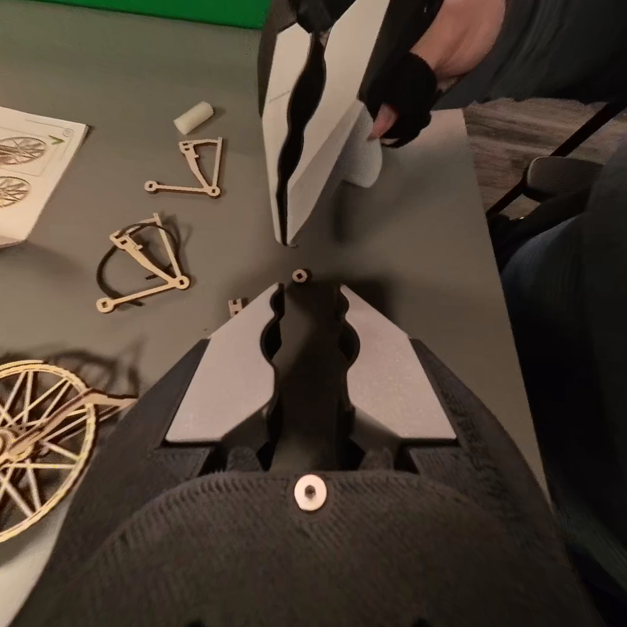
Of the pair the white cylinder at <193, 115> and the spoked wheel at <34, 441>, the one farther out is the white cylinder.
The distance from the camera to the booklet at <30, 169> comes out to 160 millimetres.
From the look of it, the small round wooden washer at <301, 275> is 162 millimetres from the camera.
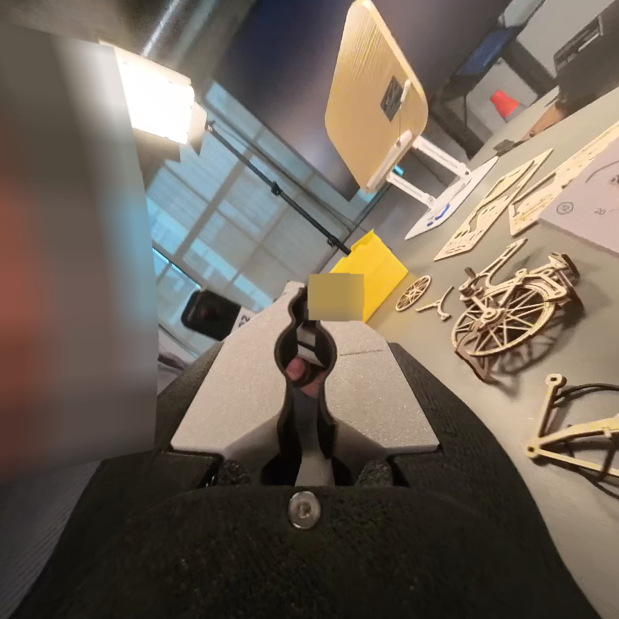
Of the pair point <289, 264> and point <258, 434>, the one farther out is point <289, 264>.
The distance from the camera to the grey booklet at <595, 216> comes out to 137 millimetres.
From the look of it, the small spoked wheel at <412, 292> is 419 millimetres from the camera.
